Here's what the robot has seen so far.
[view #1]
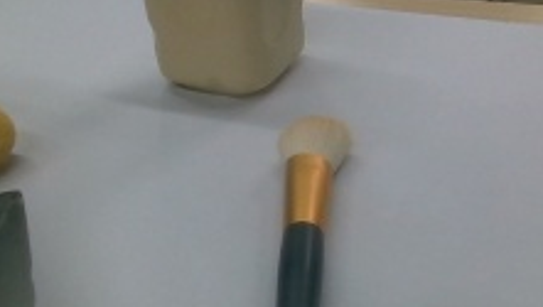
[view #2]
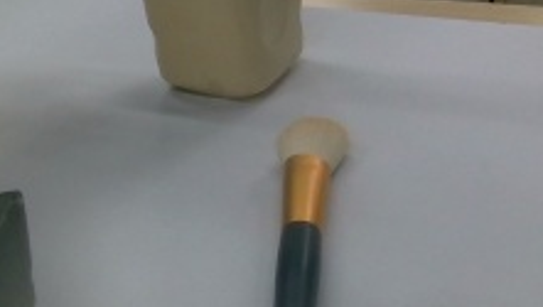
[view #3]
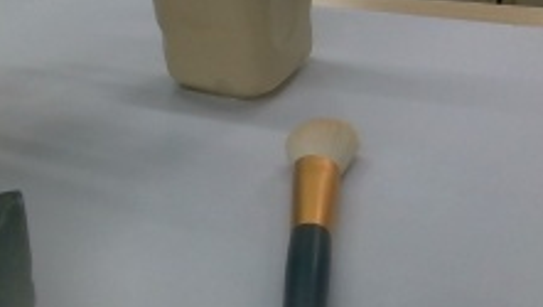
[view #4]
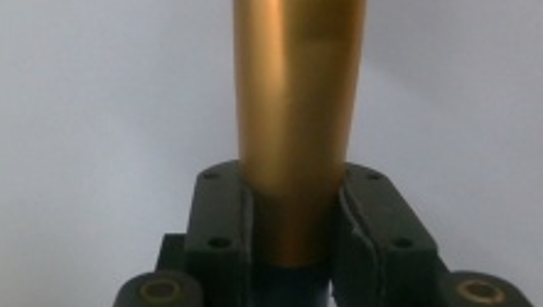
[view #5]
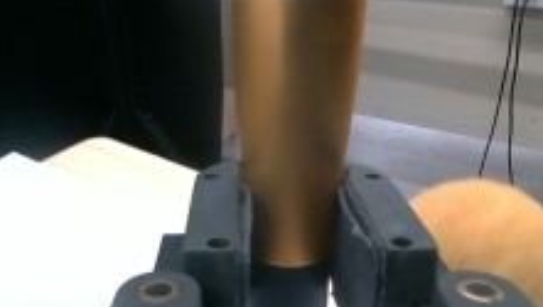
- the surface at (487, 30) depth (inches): 49.6
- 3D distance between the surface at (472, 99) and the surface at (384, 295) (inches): 53.9
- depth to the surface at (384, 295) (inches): 2.9
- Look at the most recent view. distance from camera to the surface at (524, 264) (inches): 4.9
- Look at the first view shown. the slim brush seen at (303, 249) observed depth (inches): 8.0
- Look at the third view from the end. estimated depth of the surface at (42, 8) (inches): 21.0
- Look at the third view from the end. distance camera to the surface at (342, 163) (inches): 10.0
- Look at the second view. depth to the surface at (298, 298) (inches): 7.4
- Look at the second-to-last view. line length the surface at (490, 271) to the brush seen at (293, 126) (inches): 4.7
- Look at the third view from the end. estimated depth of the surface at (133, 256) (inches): 9.0
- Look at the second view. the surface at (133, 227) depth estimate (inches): 9.7
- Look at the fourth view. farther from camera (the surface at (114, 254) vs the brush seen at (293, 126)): surface at (114, 254)
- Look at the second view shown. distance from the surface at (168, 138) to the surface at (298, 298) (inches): 6.0
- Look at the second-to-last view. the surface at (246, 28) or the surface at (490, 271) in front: surface at (246, 28)
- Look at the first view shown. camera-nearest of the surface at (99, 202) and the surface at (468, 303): surface at (468, 303)
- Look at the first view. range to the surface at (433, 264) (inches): 8.3
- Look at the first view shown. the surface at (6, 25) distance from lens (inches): 19.2
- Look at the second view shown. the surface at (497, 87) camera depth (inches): 12.8
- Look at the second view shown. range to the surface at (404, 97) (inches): 12.8
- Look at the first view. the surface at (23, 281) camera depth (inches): 3.1
